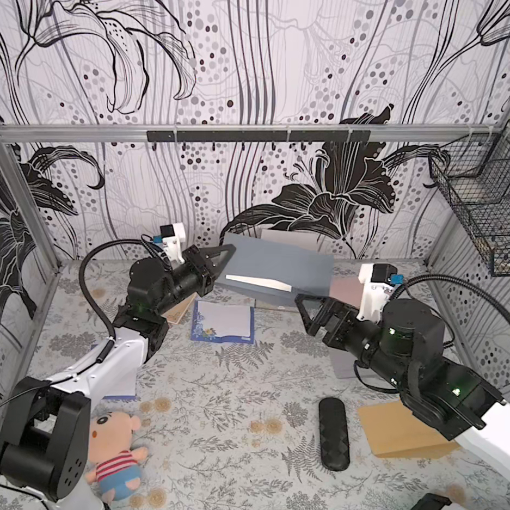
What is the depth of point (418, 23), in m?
0.786
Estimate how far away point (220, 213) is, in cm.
114.1
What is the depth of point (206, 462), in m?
0.854
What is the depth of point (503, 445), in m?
0.442
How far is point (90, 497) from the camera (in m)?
0.620
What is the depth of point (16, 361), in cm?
107.0
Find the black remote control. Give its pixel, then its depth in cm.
(332, 410), 90.7 cm
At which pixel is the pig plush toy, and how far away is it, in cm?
(115, 473), 78.1 cm
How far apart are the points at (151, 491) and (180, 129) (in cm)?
80.6
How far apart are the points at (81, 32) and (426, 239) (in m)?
1.055
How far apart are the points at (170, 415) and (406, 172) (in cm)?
86.4
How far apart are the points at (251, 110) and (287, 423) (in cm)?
72.5
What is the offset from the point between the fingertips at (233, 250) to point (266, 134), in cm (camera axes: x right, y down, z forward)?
8.1, -29.2, 16.1
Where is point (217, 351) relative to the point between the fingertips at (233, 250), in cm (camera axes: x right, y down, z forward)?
-3.4, 23.3, 25.3
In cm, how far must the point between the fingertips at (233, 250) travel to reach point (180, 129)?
36.4
